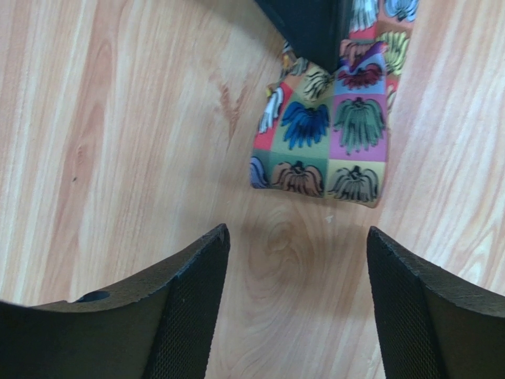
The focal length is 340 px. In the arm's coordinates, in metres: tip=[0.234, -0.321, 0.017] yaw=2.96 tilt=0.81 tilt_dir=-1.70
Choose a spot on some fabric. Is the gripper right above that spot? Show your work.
Fabric: pixel (321, 143)
Where the gripper would land: (298, 232)
Error right in the image ≈ 0.010 m
Error up in the image ≈ 0.038 m
Image right, in the arm's axes = (cos(yaw), sin(yaw)) = (cos(2.96), sin(2.96)) = (-0.984, 0.181)
Image up, in the arm's axes = (-sin(yaw), cos(yaw)) = (-0.181, -0.984)
Move = error right × image right + error up × image up = 0.010 × (-0.984, 0.181) + 0.038 × (-0.181, -0.984) = (-0.017, -0.036) m
Goal = tip + move = (0.234, -0.321) + (-0.017, -0.036) = (0.217, -0.357) m
Distance to move = √((-0.017)² + (-0.036)²) = 0.040 m
Lined up (within 0.02 m)? 0.040 ≥ 0.02, so no
